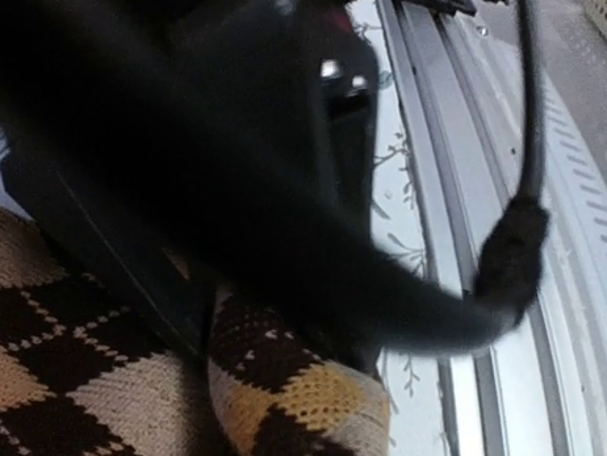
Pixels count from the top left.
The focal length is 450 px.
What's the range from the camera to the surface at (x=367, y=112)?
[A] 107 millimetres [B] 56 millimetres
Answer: A
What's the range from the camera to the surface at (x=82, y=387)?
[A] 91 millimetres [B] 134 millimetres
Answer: A
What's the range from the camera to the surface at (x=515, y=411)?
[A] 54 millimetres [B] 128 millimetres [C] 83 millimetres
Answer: B
